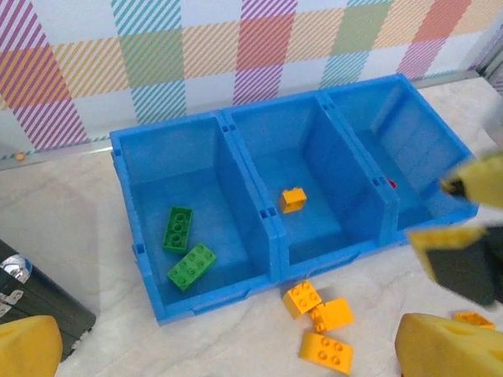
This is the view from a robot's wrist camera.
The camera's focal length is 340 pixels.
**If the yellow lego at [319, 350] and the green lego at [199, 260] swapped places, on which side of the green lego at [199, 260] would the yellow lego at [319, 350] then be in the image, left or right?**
left

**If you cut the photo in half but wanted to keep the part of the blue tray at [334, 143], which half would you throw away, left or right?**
left

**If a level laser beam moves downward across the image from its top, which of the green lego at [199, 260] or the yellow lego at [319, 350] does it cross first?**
the green lego

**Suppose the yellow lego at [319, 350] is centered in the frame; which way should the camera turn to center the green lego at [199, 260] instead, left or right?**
left

